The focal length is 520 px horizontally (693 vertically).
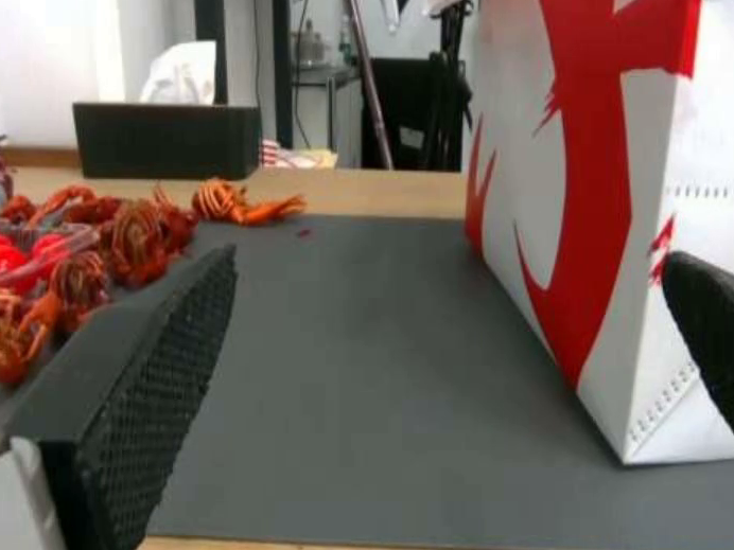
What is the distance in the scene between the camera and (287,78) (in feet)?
4.534

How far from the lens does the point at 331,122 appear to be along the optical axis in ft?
6.618

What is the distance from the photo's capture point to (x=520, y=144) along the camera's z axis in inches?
12.61

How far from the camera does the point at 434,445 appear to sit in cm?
24.4

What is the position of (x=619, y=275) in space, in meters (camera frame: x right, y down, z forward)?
(0.113, 0.000, 0.221)

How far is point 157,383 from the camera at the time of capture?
0.095 meters

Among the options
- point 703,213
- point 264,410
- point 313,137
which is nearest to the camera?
point 703,213

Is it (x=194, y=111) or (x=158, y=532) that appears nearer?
(x=158, y=532)

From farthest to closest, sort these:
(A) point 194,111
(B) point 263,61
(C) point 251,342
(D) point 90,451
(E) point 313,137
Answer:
1. (E) point 313,137
2. (B) point 263,61
3. (A) point 194,111
4. (C) point 251,342
5. (D) point 90,451

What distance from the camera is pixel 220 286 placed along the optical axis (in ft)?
0.395

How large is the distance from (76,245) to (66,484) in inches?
14.50

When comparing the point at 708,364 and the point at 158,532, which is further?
the point at 158,532

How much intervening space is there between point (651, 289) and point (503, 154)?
0.537 feet

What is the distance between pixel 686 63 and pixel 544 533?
0.480 ft

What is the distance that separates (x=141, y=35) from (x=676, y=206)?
2.895 feet

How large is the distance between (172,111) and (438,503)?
0.631m

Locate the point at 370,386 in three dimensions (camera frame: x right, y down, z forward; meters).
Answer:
(0.003, 0.046, 0.289)

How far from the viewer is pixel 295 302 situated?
385mm

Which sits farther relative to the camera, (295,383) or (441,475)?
(295,383)

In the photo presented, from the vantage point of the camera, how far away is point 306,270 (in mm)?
439

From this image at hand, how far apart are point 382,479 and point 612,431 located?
107 mm

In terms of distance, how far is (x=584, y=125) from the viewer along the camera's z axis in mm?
243

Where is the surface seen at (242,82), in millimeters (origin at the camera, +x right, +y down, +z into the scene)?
(-278, -326, 1161)
